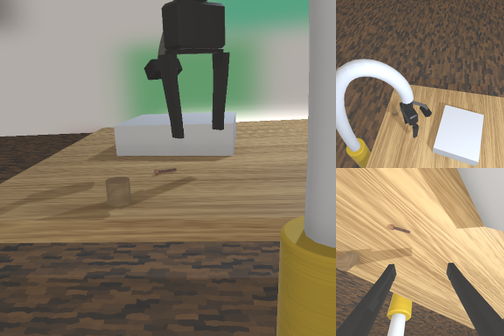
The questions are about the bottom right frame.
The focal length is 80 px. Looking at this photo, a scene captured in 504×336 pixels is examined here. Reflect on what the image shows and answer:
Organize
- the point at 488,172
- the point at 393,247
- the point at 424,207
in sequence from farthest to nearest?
the point at 393,247, the point at 424,207, the point at 488,172

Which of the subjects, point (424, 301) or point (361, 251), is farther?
point (424, 301)

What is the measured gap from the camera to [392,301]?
308mm

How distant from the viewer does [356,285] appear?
3.718 ft

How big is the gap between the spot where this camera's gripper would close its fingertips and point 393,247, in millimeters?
91

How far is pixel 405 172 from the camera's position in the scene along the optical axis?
0.383 ft

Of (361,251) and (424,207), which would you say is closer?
(424,207)

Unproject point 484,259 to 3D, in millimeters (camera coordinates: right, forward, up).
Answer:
(160, 194, -18)

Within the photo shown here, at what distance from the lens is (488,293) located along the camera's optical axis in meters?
0.262

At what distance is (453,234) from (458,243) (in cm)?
2.6

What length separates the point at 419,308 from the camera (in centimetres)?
145.7

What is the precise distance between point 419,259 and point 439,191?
0.457 feet

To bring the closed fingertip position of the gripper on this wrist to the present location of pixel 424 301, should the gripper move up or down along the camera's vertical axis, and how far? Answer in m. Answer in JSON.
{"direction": "down", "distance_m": 0.150}

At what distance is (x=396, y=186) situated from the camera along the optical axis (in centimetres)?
12.4

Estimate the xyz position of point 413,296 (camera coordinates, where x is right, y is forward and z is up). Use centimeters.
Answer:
(-2.3, 26.2, -15.0)

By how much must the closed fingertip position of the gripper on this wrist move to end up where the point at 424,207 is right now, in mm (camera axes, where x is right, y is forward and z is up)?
(6, 21, 105)

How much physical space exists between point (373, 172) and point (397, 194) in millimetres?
42

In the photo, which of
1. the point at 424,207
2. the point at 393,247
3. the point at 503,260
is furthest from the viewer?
the point at 503,260

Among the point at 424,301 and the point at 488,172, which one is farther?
the point at 424,301

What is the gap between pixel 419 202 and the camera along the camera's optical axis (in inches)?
5.31

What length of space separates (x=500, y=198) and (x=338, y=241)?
283 mm

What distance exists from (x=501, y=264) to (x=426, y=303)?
0.256 meters

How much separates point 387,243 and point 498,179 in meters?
0.185

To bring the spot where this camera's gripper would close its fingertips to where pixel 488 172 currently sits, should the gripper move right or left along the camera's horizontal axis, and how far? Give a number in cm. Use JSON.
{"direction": "right", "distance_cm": 7.0}

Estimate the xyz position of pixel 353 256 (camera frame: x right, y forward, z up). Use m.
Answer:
(-0.147, 0.171, -0.010)

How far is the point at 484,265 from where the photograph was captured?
0.669ft

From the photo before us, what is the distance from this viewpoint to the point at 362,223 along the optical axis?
0.150 metres
